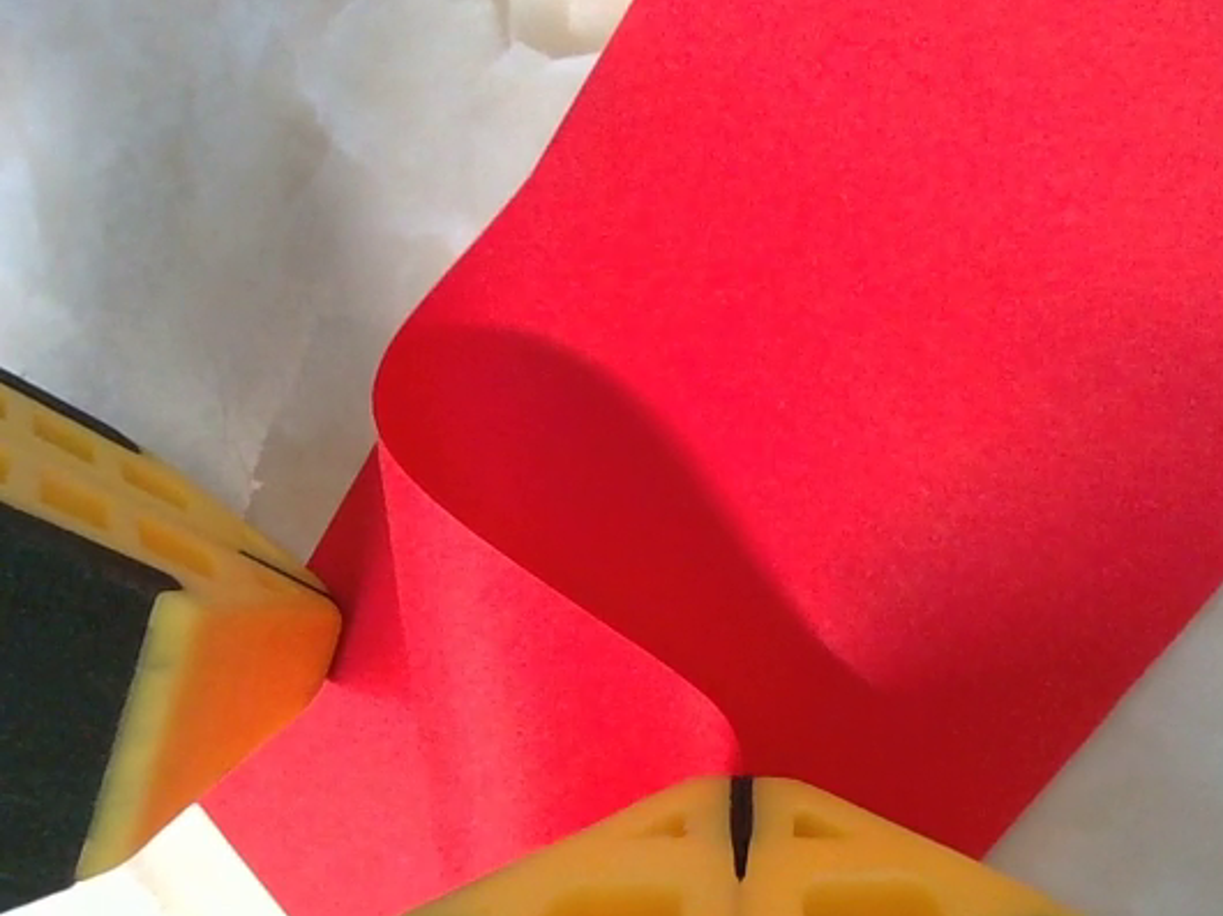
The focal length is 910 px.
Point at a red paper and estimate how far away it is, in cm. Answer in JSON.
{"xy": [947, 278], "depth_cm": 10.0}
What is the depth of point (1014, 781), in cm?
9.7
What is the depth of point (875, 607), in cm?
10.3
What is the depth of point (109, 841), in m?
0.099
